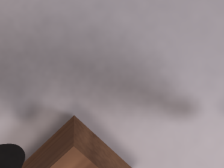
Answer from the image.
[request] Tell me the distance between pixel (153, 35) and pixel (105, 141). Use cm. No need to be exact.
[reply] 6 centimeters
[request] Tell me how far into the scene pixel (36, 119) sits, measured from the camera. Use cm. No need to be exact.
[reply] 11 centimeters
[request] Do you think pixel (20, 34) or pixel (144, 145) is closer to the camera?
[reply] Pixel (20, 34)
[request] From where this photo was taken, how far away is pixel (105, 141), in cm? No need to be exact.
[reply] 12 centimeters
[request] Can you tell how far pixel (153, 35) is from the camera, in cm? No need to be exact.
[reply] 11 centimeters
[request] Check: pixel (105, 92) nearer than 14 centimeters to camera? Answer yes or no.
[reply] Yes
